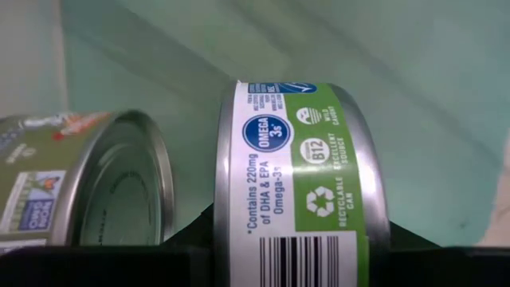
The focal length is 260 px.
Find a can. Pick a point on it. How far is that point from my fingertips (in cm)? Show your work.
Where the fingertips would meet: at (281, 191), depth ~ 11.0 cm
Can: at (301, 222), depth ~ 5.6 cm
Forward = object depth - fingertip depth = 5.6 - 11.0 = -5.4 cm
Right of the fingertips ~ 0.0 cm
Down from the fingertips ~ -0.2 cm
Total distance = sqrt(forward**2 + right**2 + down**2) = sqrt((-5.4)**2 + 0.0**2 + (-0.2)**2) = 5.4 cm
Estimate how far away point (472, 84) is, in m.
0.139
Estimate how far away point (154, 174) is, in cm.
11.9
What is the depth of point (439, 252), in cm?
4.1
